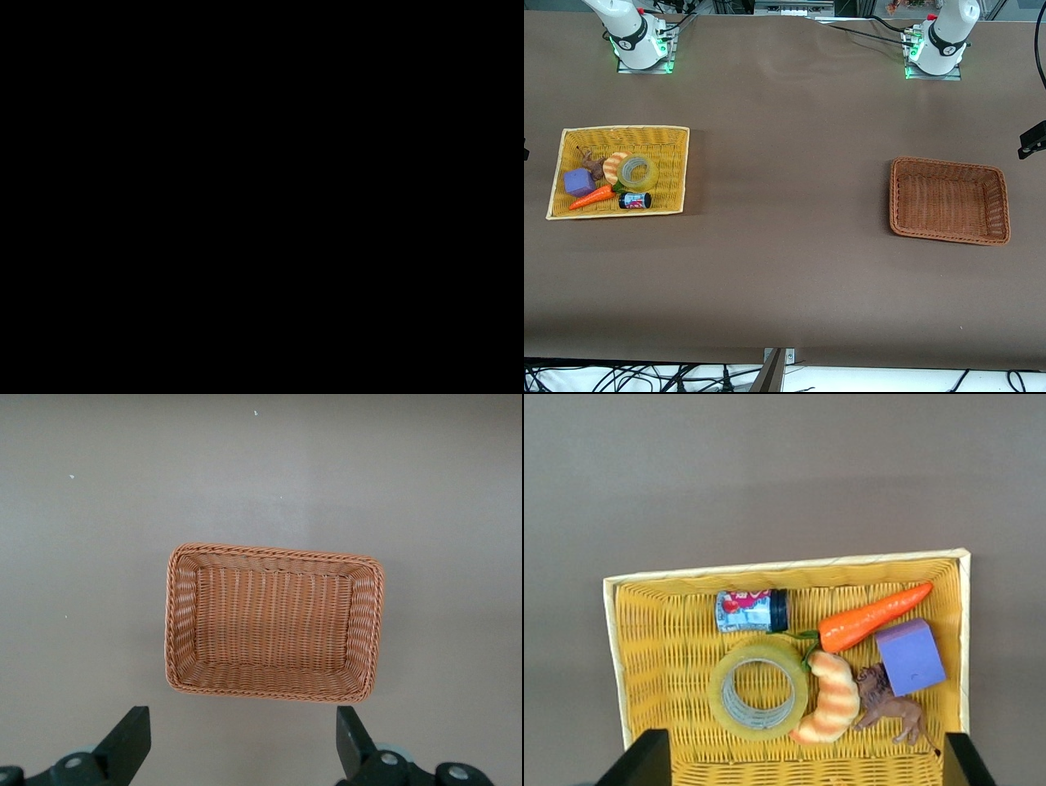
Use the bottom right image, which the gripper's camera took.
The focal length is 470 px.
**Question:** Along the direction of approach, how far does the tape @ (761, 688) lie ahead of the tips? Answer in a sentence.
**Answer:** The approach depth from the fingertips to the tape @ (761, 688) is about 40cm.

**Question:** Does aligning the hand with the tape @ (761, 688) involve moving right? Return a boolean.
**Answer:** False

